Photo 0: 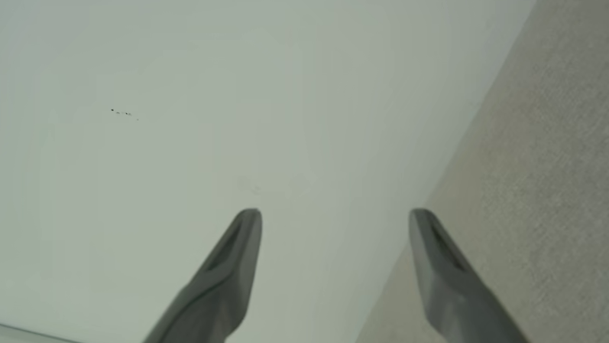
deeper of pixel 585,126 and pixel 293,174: pixel 293,174
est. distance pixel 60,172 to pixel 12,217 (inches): 8.8
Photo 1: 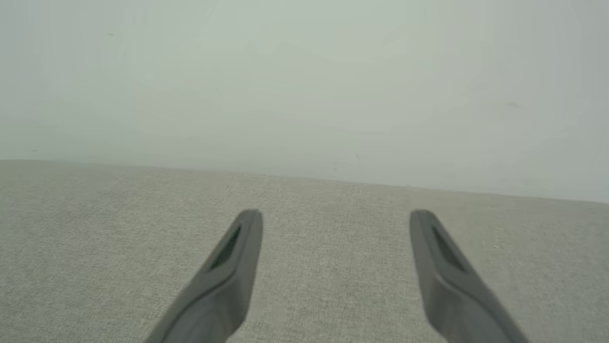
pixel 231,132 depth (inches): 26.7
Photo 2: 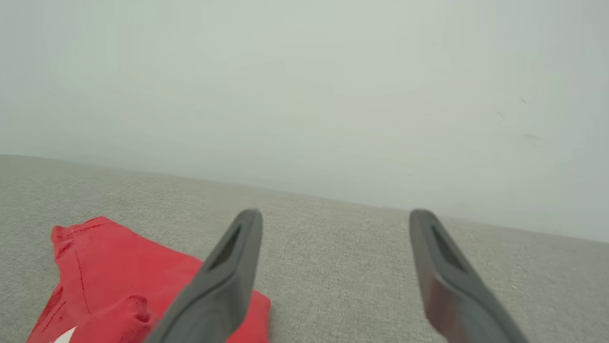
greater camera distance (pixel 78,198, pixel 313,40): pixel 313,40
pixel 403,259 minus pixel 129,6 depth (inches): -10.4
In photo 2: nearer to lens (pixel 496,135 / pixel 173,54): pixel 496,135
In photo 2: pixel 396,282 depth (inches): 12.9
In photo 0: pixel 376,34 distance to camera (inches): 21.5
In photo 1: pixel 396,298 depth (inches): 11.4
